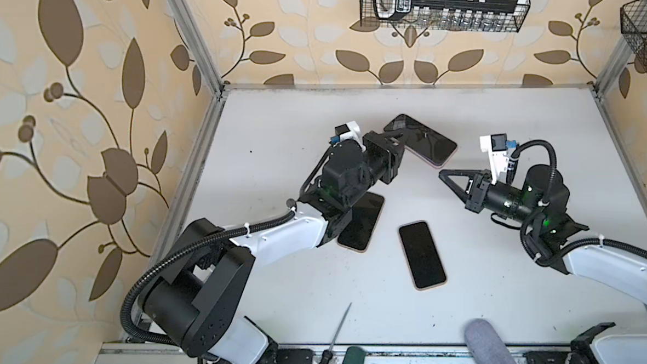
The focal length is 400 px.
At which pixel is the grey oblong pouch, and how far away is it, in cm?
(496, 359), 73.3 cm
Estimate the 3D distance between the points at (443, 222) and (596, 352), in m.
0.386
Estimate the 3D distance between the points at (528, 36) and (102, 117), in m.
1.034
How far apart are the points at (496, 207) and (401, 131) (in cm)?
23.2
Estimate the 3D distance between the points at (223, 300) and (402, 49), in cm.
86.1
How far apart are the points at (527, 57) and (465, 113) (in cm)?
24.2
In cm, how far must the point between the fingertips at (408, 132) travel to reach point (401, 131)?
1.8
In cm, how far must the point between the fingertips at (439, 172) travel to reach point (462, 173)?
5.2
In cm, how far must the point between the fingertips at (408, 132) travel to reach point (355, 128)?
10.9
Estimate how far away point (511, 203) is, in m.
0.722
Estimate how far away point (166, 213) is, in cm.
101.5
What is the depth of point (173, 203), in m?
1.041
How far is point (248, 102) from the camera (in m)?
1.227
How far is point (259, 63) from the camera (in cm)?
120.6
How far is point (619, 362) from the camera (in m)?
0.600
